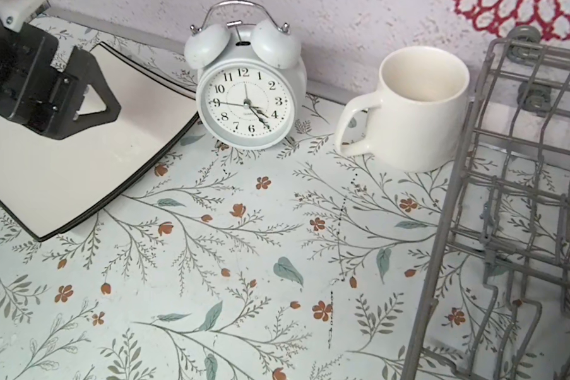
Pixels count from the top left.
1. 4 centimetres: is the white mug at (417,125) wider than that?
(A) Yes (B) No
A
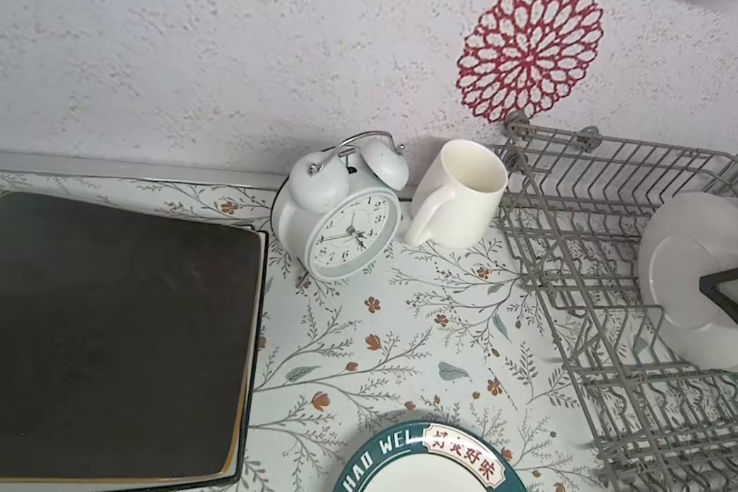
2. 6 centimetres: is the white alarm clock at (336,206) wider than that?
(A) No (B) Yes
B
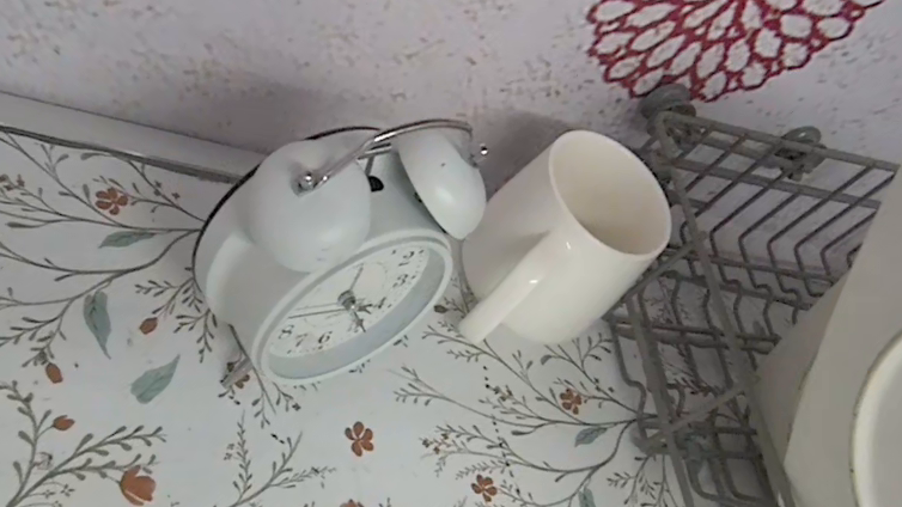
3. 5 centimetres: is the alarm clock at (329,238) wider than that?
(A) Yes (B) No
A
